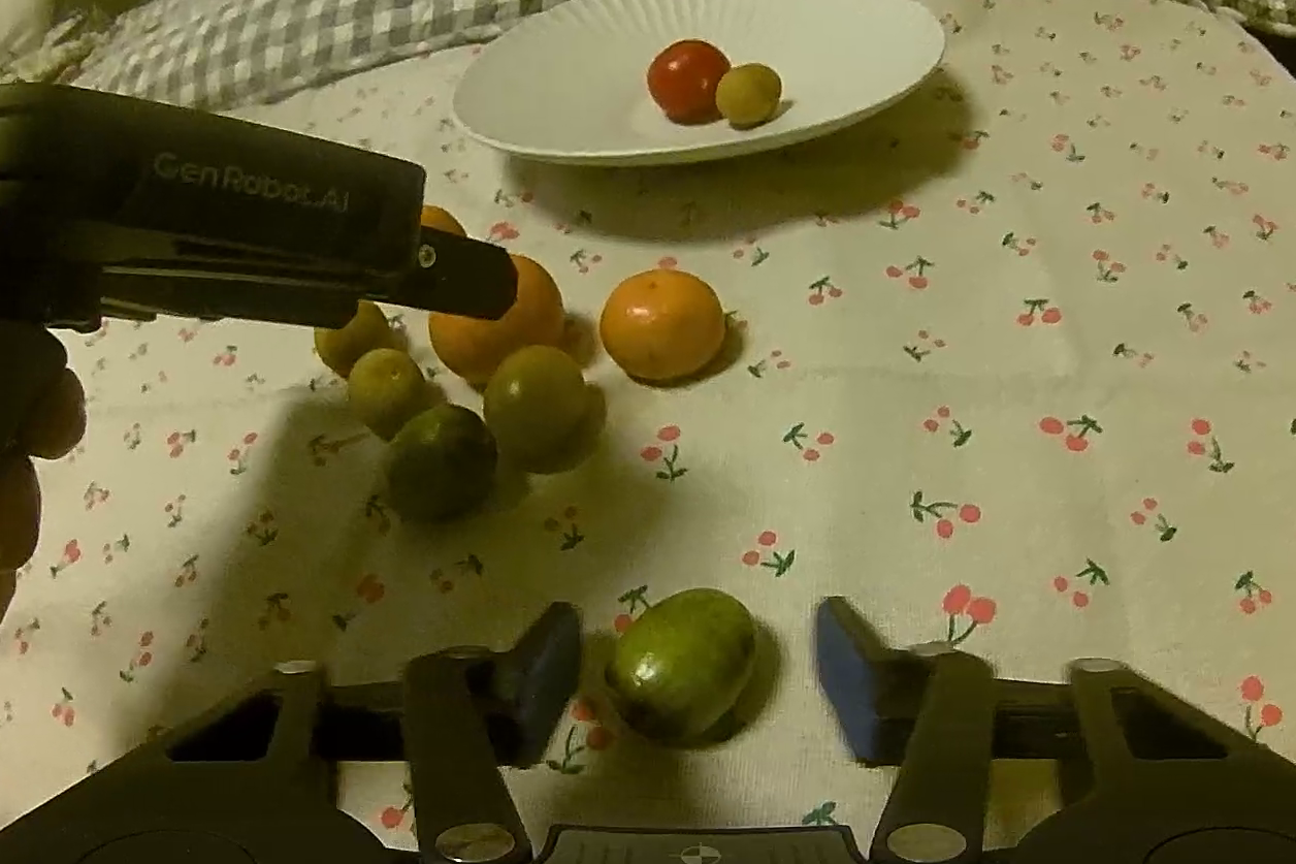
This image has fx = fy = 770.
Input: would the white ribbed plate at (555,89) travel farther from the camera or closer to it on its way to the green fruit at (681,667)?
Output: closer
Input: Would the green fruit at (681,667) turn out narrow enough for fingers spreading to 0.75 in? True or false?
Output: false
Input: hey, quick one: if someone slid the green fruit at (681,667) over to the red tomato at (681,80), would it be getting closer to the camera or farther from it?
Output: farther
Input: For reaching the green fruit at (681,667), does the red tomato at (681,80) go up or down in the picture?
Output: down
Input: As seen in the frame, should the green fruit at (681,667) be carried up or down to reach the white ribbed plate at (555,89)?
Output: up
